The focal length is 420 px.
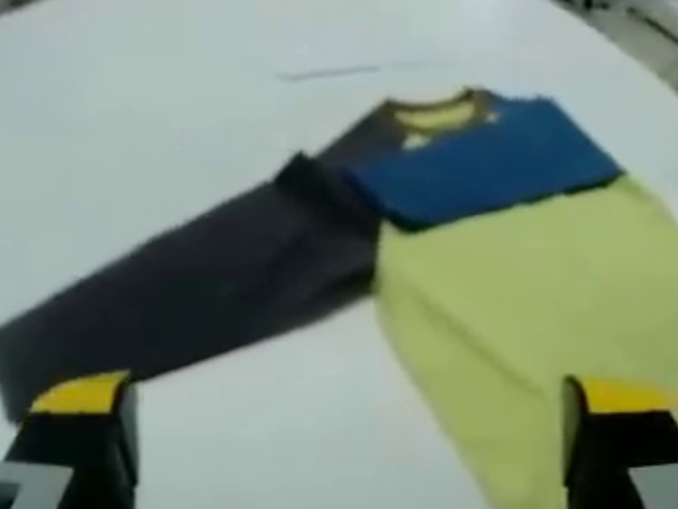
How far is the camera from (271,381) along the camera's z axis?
0.861 ft

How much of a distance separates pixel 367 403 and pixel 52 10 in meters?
0.950

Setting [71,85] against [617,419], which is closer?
[617,419]

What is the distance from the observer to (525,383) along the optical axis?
0.873 ft

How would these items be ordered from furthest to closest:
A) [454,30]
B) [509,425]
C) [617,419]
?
[454,30], [509,425], [617,419]

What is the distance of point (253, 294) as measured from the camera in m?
0.297

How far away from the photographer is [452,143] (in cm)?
40.9

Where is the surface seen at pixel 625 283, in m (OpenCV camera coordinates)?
(0.261, 0.034, 0.319)

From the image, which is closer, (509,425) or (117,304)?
(509,425)

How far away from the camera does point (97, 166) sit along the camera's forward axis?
1.194 ft

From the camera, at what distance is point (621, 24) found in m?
2.991

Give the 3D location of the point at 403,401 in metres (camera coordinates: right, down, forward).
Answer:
(0.041, 0.097, 0.260)

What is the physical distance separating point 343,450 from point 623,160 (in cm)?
46.6

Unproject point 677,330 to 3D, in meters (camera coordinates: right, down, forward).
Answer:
(0.309, 0.082, 0.289)

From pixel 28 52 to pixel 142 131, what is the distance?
1.341 feet

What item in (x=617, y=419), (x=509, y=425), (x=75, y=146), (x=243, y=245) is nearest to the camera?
(x=617, y=419)

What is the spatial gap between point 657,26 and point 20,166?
536.2 cm

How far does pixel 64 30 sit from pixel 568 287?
0.854 meters

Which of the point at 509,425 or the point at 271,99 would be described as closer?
the point at 509,425

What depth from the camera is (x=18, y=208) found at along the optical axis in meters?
0.323

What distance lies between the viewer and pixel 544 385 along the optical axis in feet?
0.868

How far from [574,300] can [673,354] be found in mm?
117

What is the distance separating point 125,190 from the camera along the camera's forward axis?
0.348m
